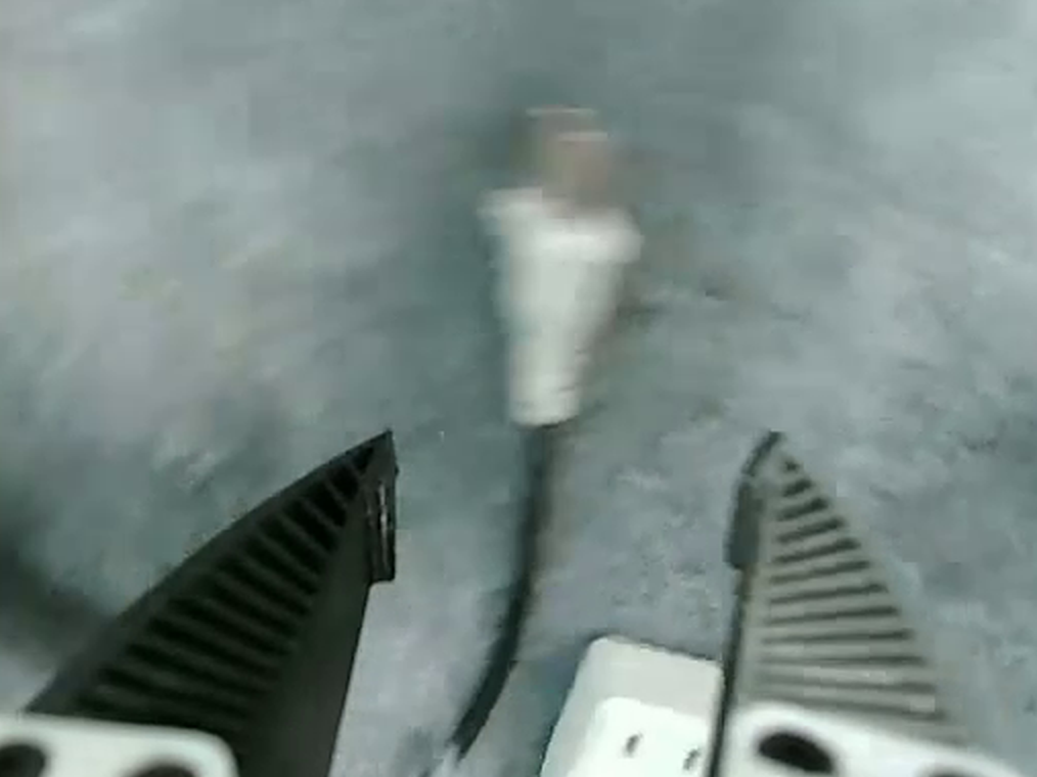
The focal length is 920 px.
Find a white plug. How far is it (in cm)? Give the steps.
Pixel: (569, 246)
Endpoints: (547, 110), (582, 380)
Apparent span = sqrt((582 - 547)^2 + (380 - 110)^2) = 272 px
Real span ≈ 4.9 cm
Distance from the camera = focal length * real span / apparent span = 920 * 4.9 / 272 = 16.6 cm
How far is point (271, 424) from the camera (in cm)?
17.4
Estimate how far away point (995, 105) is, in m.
0.147
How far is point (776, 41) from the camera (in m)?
0.144
